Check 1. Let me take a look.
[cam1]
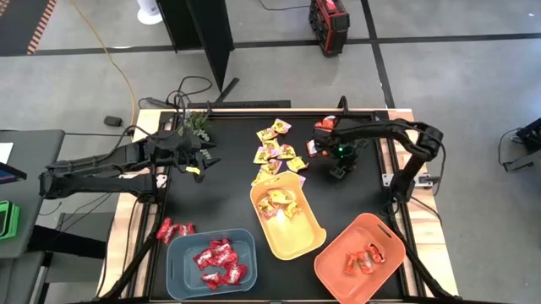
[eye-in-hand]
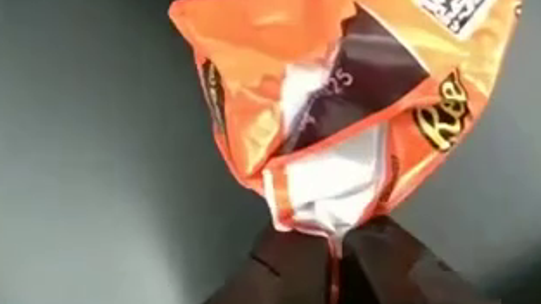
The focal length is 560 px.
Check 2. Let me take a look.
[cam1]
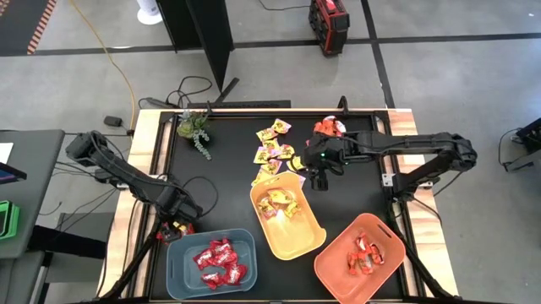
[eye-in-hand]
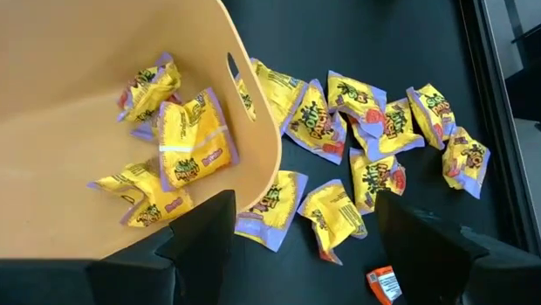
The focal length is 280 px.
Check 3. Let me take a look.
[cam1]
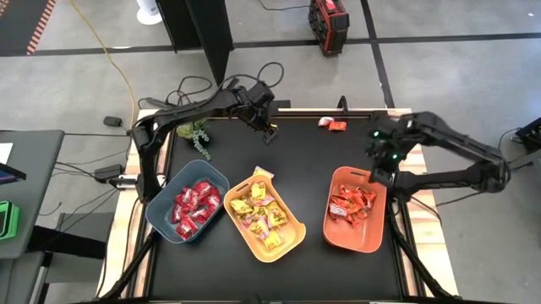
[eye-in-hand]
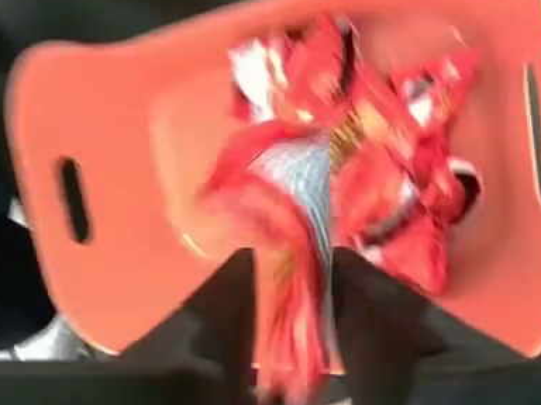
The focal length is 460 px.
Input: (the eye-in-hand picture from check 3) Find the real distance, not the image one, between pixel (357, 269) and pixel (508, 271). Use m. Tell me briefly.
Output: About 0.173 meters apart.
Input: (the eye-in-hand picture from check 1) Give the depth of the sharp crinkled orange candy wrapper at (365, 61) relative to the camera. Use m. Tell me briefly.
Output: About 0.082 meters.
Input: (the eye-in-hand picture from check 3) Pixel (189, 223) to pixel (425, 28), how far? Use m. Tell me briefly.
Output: 0.218 meters or so.
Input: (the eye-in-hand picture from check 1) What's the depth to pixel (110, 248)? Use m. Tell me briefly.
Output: 0.141 meters or so.
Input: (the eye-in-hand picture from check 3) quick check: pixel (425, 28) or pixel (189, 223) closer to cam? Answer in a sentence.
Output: I'd say pixel (425, 28).
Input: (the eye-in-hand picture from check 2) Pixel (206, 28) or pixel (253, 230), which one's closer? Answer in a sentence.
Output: Pixel (206, 28) is in front.
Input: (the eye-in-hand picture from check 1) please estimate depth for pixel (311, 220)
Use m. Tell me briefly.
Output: Around 0.086 meters.
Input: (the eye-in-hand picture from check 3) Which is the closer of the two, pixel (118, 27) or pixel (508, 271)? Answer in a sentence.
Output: Pretty sure it's pixel (508, 271).
